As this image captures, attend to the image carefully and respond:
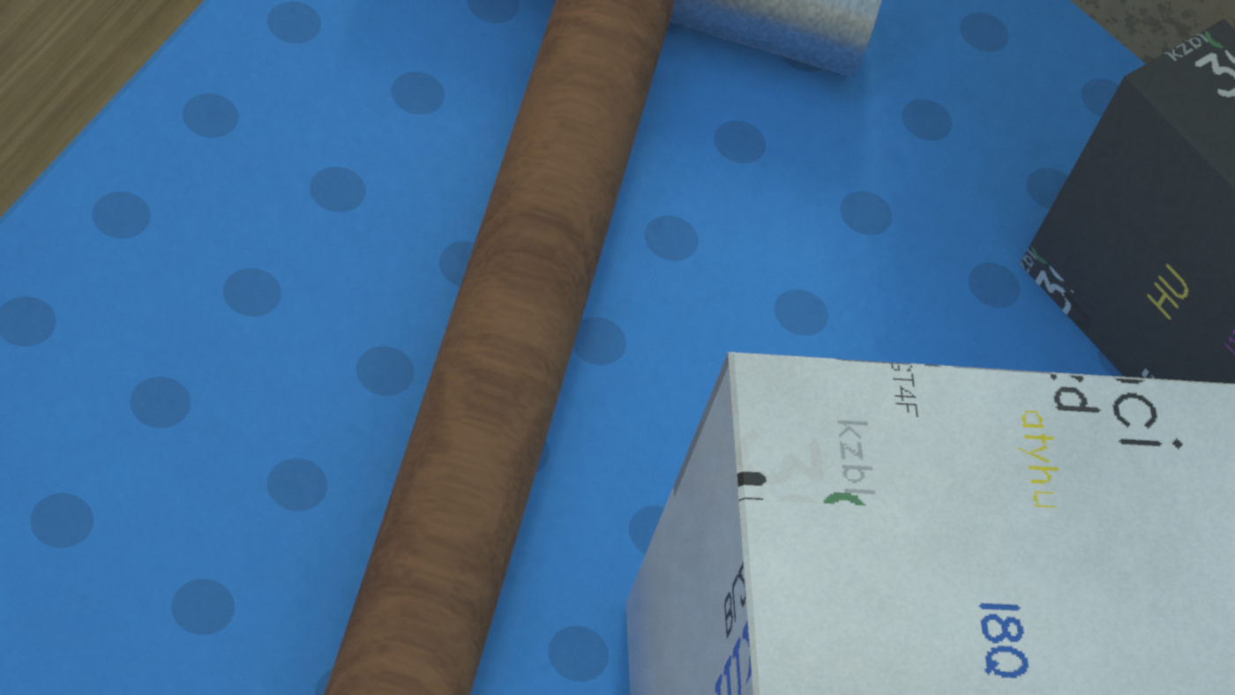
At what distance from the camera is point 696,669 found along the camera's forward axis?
0.413m

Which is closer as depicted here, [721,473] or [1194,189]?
[721,473]

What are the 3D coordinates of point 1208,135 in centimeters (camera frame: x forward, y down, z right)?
(48.1, -4.1, 11.4)

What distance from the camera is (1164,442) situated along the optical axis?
0.409m

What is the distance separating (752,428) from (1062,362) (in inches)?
6.00

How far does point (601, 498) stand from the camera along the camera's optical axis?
0.492 metres

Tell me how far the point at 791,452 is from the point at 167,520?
0.451ft

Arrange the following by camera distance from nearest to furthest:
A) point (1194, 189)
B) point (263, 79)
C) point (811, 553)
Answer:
point (811, 553)
point (1194, 189)
point (263, 79)

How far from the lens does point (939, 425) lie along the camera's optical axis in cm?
40.3

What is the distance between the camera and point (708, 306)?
521mm

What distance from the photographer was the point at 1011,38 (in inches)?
22.71

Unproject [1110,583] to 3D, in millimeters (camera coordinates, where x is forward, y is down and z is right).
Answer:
(393, 37, 77)

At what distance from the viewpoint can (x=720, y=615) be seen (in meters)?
0.398

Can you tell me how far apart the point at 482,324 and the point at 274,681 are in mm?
78

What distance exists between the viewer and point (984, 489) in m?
0.398

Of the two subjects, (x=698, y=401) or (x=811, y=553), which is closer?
(x=811, y=553)

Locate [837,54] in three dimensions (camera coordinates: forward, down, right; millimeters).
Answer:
(546, -64, 48)

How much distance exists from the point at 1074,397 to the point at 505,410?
4.43 inches

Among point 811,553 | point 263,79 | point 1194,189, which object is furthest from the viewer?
point 263,79

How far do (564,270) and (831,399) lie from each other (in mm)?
102

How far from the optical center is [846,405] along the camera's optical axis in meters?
0.402

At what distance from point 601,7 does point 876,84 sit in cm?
7.2
